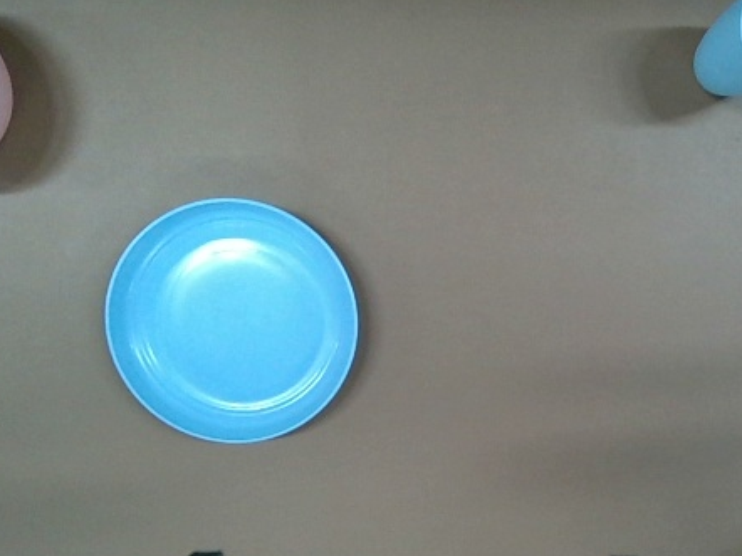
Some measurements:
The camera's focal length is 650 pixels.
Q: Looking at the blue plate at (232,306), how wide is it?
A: around 7.8 inches
